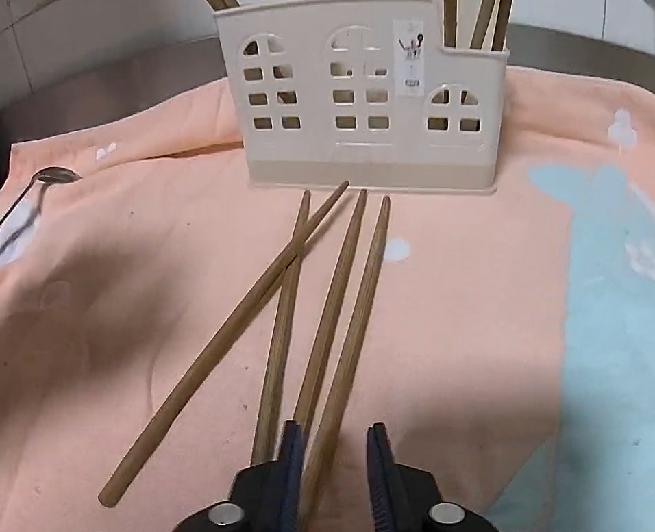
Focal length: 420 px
whats closer to the camera the utensil caddy seen at (366, 97) or the peach towel seen at (57, 385)
A) the peach towel B) the utensil caddy
Answer: A
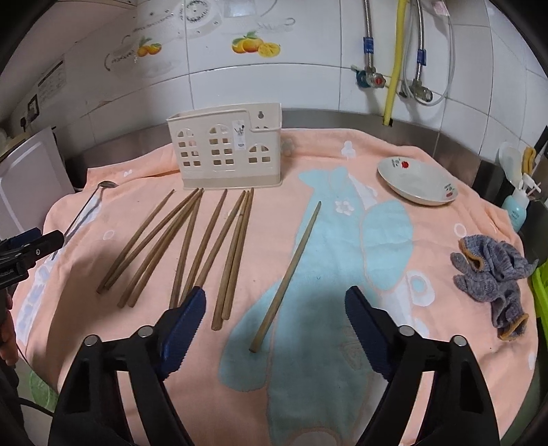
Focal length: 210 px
whats closer to the camera the single chopstick seen at (289, 274) or the white dish seen at (416, 184)
A) the white dish B) the single chopstick
Answer: B
